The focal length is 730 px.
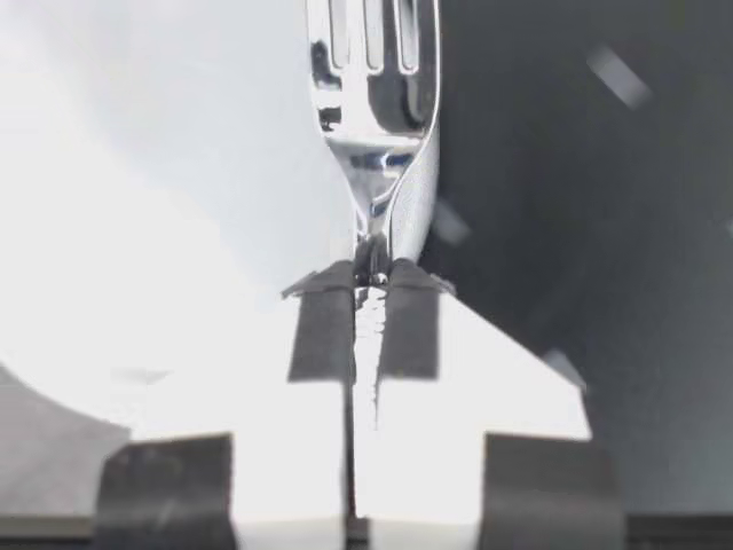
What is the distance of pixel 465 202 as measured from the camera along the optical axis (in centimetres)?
28.2

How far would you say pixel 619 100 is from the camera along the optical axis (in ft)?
0.885

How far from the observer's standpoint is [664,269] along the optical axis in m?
0.275

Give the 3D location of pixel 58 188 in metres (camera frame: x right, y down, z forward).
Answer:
(-0.138, -0.044, 0.332)

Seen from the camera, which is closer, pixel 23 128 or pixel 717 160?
pixel 717 160

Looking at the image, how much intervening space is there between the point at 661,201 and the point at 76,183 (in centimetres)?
24.7

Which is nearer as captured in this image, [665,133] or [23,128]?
[665,133]

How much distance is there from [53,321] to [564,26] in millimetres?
258

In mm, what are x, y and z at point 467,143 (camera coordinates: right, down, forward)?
(41, -55, 284)

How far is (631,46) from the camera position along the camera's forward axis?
0.267 meters

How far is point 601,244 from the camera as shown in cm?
27.8

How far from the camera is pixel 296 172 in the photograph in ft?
0.978

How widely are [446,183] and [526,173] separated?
0.031 metres

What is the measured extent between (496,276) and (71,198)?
0.193m

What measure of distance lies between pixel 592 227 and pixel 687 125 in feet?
0.162

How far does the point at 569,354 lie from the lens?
0.943ft

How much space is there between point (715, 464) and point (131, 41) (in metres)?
0.293

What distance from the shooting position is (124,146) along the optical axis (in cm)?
31.8

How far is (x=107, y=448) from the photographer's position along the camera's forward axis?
0.340 meters

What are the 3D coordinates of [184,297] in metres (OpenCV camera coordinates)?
(-0.078, 0.005, 0.321)
